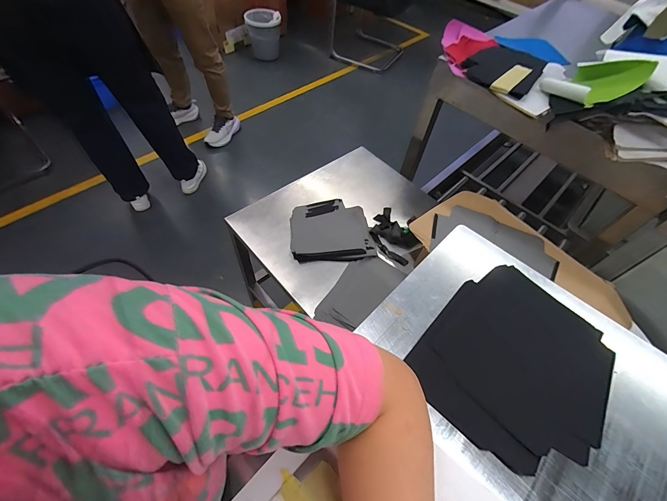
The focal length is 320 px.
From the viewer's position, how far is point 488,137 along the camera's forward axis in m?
1.594

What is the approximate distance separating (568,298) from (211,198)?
1.635 m

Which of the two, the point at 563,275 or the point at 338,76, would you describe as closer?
the point at 563,275

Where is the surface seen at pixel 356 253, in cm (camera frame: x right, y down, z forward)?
(5.5, 0.8, 76.4)

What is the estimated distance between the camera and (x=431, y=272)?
432mm

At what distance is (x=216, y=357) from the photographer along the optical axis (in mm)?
161

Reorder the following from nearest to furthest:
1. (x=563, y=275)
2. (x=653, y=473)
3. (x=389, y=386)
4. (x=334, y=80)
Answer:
(x=389, y=386) → (x=653, y=473) → (x=563, y=275) → (x=334, y=80)

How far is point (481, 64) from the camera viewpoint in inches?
28.76

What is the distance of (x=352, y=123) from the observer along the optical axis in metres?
2.247

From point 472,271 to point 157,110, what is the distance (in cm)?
147.6

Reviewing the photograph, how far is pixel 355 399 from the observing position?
0.231m

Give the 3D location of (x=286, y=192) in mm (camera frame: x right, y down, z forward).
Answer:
(-130, -157, 863)

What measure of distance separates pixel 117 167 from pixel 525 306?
73.83 inches

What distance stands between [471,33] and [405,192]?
44.5cm

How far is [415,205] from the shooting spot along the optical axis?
0.931 metres

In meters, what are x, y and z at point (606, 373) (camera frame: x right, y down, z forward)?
(0.314, 0.141, 0.362)

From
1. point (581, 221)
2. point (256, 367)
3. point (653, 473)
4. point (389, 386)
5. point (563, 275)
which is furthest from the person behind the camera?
point (581, 221)

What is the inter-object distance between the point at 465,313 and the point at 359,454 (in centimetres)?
23.1

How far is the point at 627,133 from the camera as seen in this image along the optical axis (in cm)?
60.6

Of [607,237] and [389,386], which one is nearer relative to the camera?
[389,386]

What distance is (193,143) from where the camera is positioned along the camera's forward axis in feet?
5.858

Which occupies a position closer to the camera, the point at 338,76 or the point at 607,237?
the point at 607,237

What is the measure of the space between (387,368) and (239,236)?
1.933 ft
